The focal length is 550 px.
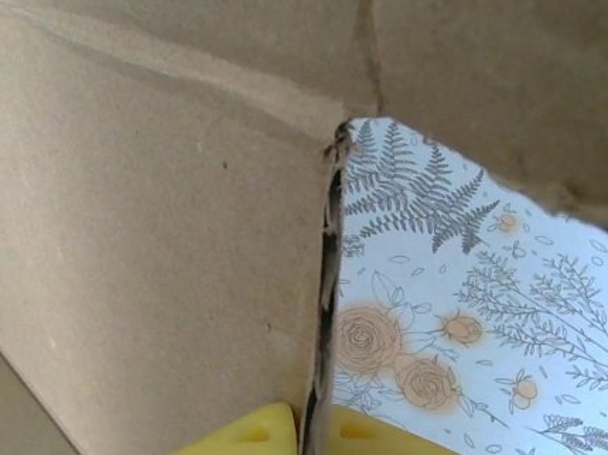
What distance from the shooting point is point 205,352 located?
0.107 meters

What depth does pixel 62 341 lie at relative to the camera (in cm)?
18.3

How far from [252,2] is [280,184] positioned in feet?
0.077

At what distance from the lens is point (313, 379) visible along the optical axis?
0.084 metres

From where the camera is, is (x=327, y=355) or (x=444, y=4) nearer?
(x=444, y=4)

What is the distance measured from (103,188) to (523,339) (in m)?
0.265

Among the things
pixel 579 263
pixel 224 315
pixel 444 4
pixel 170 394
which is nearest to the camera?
pixel 444 4

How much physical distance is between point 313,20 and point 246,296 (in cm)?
4.5

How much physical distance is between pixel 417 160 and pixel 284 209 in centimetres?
32.1

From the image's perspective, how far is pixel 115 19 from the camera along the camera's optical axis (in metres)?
0.086

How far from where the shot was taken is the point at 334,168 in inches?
2.66

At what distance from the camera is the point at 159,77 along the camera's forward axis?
0.278 ft

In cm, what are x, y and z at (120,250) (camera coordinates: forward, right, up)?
(11.8, -3.9, -0.5)

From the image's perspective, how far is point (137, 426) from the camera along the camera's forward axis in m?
0.158

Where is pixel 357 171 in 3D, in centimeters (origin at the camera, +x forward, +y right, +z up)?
(38.1, 3.6, 3.8)

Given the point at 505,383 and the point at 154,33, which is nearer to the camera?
the point at 154,33

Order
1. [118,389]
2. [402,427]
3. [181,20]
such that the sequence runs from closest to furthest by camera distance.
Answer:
1. [181,20]
2. [118,389]
3. [402,427]

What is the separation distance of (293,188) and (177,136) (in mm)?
25

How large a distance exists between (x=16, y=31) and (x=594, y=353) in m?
0.310

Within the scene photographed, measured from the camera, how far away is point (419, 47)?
0.188ft

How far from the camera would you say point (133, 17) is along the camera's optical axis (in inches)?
3.28

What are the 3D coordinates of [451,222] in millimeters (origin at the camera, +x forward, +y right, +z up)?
(355, 94, 3)
